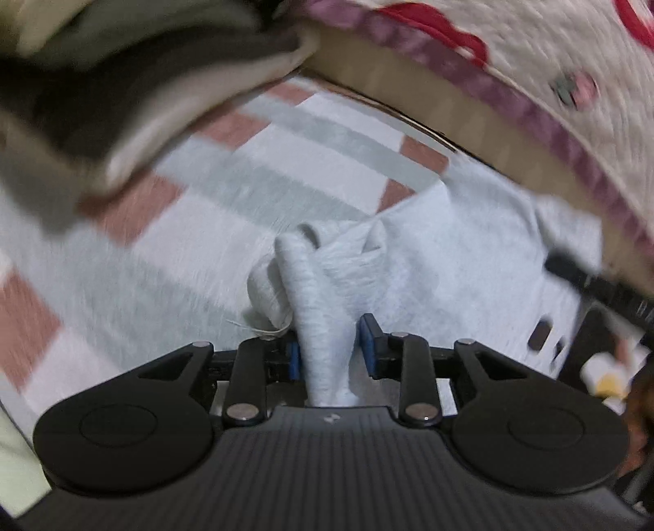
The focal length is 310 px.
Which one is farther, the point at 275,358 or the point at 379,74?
the point at 379,74

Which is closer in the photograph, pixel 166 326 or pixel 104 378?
pixel 104 378

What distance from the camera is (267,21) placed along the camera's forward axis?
11.41 inches

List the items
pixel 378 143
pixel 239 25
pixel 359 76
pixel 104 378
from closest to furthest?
pixel 104 378 → pixel 239 25 → pixel 378 143 → pixel 359 76

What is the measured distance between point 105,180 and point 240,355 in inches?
6.41

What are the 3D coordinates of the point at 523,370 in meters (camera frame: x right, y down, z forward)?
(0.056, 0.033, 0.071)

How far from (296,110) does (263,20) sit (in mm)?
126

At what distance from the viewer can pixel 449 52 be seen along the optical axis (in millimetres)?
331

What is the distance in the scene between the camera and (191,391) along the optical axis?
2.65 inches

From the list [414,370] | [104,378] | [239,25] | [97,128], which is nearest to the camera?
[414,370]

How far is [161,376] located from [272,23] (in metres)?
0.40

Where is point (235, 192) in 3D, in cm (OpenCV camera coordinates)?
(-7.4, -4.8, 22.5)

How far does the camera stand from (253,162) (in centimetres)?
25.6

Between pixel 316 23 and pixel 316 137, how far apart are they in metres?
0.19

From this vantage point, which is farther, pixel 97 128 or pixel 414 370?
pixel 97 128

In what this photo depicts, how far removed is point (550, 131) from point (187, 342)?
1.702ft

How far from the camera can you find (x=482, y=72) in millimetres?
336

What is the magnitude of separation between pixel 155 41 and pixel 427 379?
255mm

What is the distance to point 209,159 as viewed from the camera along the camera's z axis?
9.46 inches

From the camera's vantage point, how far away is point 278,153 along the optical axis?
10.88 inches

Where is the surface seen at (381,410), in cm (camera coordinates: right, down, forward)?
(1.2, 3.5, 6.3)

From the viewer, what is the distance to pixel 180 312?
0.509ft

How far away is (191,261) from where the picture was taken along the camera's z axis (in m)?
0.18
